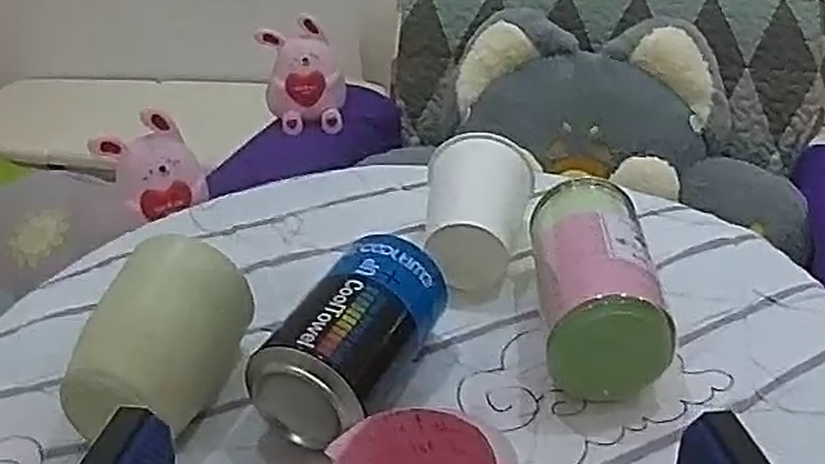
Can you tell how far the blue can at pixel <353, 335> is from the camera (metres)? Reply in plain English. Roughly 0.364 m from the viewpoint.
Can you tell how far the white paper cup at pixel <482, 178> is from the camera (metres)? Reply in plain English. Roughly 0.497 m from the viewpoint.
How much jaw opening does the blue can at pixel <353, 335> require (metres)? Reply in plain English. I'd estimate 0.061 m.
